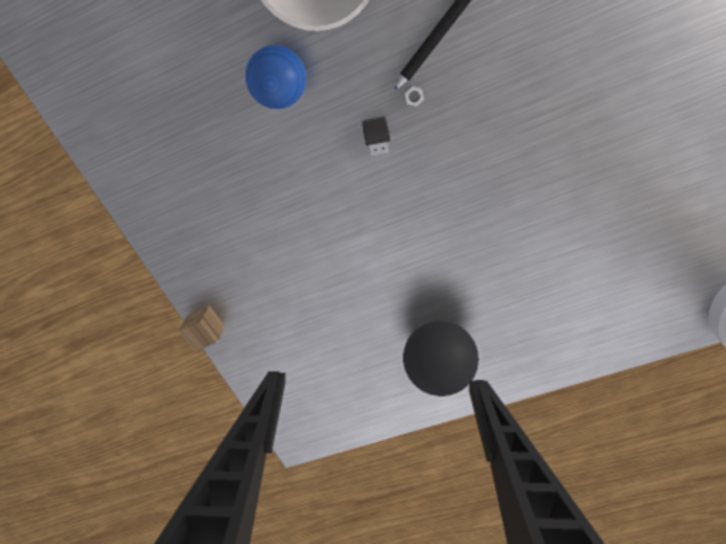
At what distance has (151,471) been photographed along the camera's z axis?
67.49 inches

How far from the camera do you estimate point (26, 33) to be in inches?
15.75

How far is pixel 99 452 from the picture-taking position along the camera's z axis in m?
1.681

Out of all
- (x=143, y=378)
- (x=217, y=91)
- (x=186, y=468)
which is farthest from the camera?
(x=186, y=468)

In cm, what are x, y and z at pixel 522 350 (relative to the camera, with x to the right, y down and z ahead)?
(15.1, 7.5, 52.5)

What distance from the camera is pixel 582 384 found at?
150.4 centimetres

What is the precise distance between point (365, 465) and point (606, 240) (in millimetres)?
1371

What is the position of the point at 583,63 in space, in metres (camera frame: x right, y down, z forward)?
(0.159, -0.151, 0.400)

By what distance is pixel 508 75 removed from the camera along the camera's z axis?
405 mm

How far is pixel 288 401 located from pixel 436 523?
1.446 m

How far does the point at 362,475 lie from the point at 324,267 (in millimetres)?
1365

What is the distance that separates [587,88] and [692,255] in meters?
0.179

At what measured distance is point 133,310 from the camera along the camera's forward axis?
4.680 feet

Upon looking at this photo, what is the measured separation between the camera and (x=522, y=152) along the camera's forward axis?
0.432m

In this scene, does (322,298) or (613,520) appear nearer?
(322,298)

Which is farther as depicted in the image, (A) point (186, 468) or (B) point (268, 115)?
(A) point (186, 468)

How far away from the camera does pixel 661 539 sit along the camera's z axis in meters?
1.805
